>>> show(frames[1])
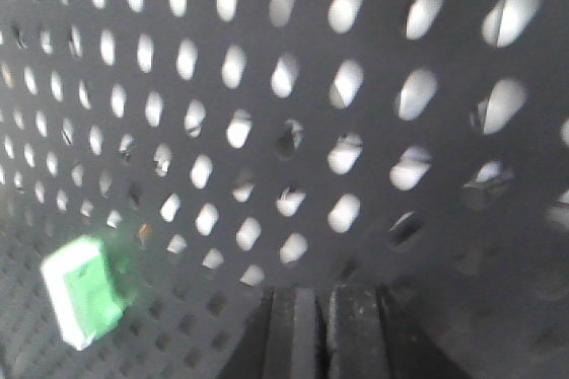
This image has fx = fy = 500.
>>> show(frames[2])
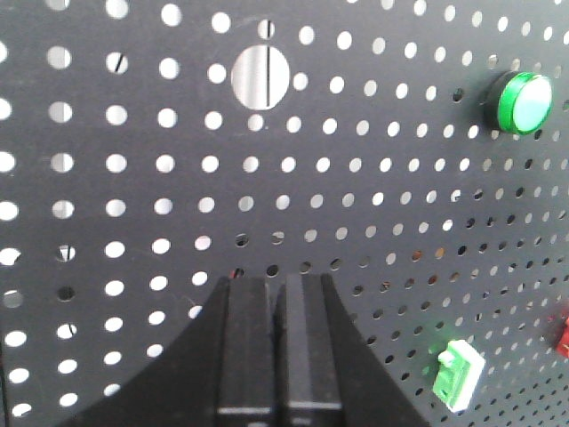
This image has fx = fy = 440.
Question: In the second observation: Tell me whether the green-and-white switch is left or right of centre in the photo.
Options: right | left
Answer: right

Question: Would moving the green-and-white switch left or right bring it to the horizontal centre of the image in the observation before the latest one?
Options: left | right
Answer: right

